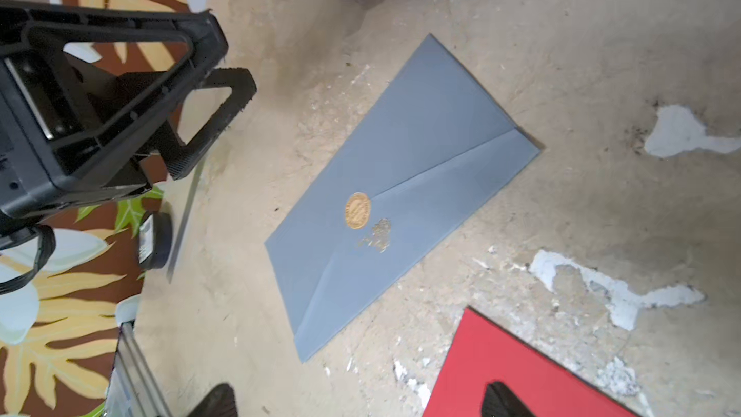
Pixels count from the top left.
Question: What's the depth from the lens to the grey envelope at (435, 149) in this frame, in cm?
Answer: 21.5

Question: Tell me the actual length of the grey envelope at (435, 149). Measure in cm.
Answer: 21.6

